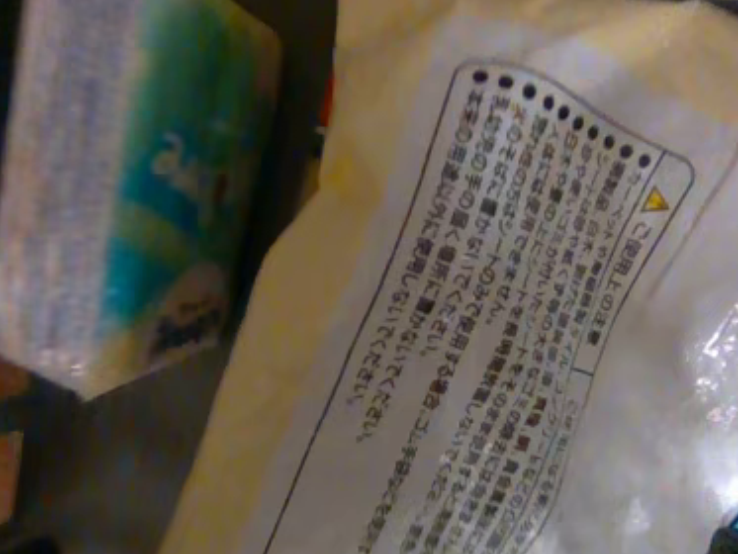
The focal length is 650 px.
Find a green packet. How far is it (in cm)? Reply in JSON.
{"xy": [147, 60], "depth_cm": 10.3}
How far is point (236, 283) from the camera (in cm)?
15.0
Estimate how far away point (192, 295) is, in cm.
13.1
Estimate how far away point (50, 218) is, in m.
0.107
